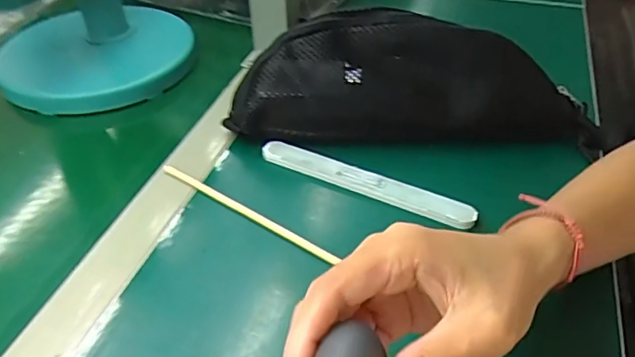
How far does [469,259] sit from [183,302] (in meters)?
0.19

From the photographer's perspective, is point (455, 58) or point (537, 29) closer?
point (455, 58)

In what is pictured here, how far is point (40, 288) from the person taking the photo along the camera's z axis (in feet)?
2.10

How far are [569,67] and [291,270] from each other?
726mm

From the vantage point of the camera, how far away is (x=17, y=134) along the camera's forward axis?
24.32 inches

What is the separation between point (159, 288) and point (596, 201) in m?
0.27

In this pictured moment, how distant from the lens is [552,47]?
2.682 ft

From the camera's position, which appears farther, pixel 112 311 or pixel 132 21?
pixel 132 21

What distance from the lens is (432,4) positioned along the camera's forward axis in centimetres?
72.0

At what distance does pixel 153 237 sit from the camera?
0.37 m

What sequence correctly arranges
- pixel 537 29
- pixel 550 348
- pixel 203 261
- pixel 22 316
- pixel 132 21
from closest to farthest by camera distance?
1. pixel 550 348
2. pixel 203 261
3. pixel 132 21
4. pixel 22 316
5. pixel 537 29

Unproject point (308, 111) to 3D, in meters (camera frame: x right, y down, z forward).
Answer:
(-0.007, -0.054, 0.424)

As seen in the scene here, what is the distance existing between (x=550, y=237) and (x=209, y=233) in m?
0.22

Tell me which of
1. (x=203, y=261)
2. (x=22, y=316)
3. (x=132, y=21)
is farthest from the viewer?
(x=22, y=316)

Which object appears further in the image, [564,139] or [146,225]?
[564,139]

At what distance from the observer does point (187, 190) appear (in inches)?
15.81

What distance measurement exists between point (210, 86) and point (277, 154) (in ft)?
1.04

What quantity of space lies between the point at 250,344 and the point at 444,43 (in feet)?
0.89

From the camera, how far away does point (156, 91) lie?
0.51 m

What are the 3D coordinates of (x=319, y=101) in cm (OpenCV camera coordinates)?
(0.2, -6.3, 42.3)

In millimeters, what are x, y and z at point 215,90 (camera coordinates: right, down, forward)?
(-138, -119, 706)

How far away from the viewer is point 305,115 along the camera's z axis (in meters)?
0.42

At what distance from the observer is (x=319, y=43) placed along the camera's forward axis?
425 millimetres
